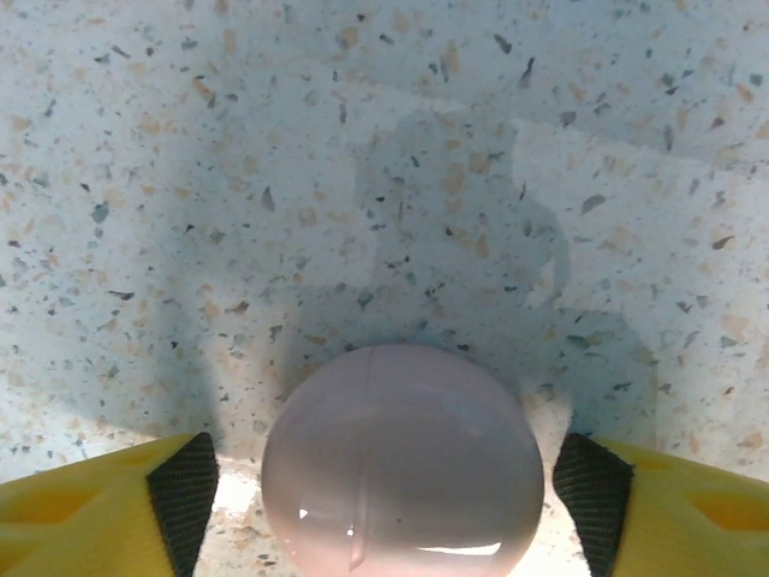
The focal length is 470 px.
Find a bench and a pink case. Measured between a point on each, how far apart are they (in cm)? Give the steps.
Bench: at (361, 146), depth ≈ 8.4 cm
Pink case: at (403, 433), depth ≈ 7.3 cm
Gap in the image plane ≈ 4.9 cm
Depth gap = 8.4 − 7.3 = 1.1 cm
Total distance = √(gap in the image plane² + depth gap²) = √(4.9² + 1.1²) = 5.0 cm
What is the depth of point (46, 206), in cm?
9.1
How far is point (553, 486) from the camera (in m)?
0.094
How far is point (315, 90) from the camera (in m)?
0.082
